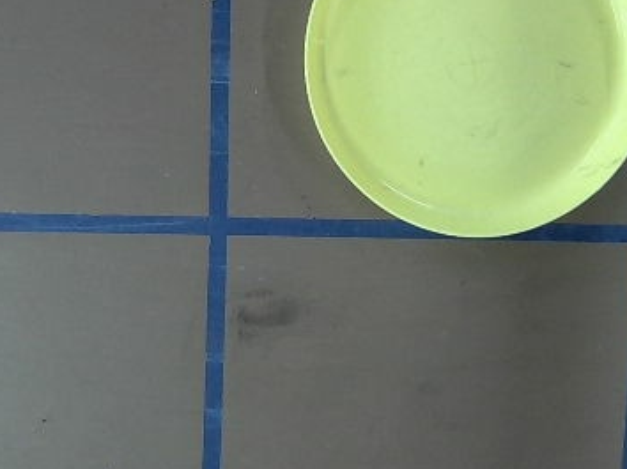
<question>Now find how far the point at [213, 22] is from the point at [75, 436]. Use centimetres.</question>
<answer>Roughly 23.7 cm in a straight line.</answer>
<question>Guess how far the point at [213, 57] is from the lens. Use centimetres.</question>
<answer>42.8 cm from the camera.</answer>
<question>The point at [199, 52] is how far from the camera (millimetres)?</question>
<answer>Roughly 427 mm from the viewpoint.</answer>
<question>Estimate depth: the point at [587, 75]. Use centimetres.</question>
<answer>44.8 cm, roughly.</answer>
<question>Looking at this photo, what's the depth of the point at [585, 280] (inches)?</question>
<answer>I'd estimate 18.4 in.</answer>
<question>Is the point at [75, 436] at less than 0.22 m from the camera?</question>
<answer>nope</answer>
